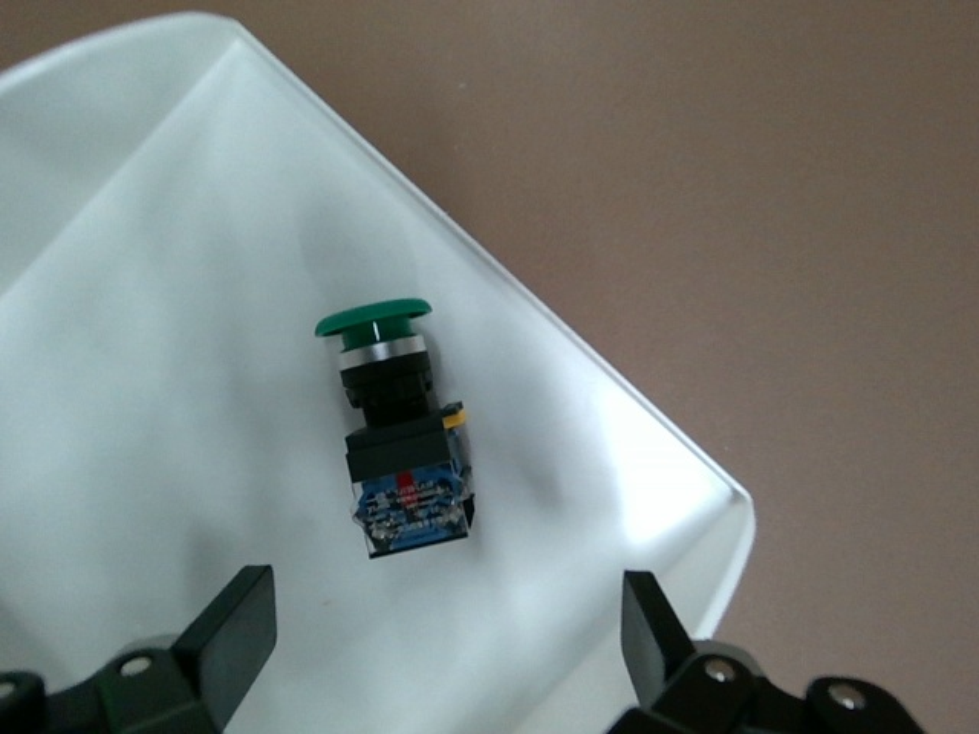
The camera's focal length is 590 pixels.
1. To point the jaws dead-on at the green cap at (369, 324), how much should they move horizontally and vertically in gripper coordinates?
left by 0.028 m, up by 0.071 m
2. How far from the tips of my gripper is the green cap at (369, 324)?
approximately 0.083 m
